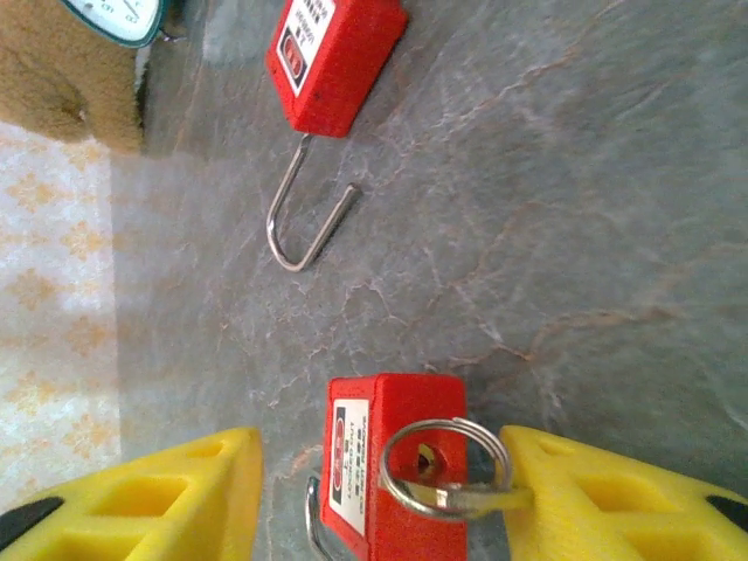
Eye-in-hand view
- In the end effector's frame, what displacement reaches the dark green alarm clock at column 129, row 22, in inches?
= left: 7.2, up: 3.7, forward: 12.2
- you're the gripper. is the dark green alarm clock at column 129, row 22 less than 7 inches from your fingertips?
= No.
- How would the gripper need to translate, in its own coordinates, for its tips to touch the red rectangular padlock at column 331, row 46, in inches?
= left: 0.5, up: 2.9, forward: 2.9
